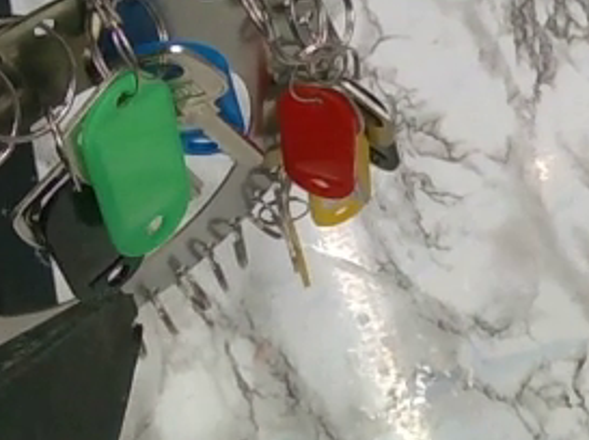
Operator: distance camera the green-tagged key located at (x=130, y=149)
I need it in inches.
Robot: ~6.5 in.
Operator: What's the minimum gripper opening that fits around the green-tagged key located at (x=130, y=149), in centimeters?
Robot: ~2.0 cm.
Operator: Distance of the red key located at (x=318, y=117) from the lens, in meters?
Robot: ~0.203 m.
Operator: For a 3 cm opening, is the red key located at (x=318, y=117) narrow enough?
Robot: Yes.
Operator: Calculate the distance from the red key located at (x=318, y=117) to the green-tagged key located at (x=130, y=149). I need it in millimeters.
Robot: ~52 mm.
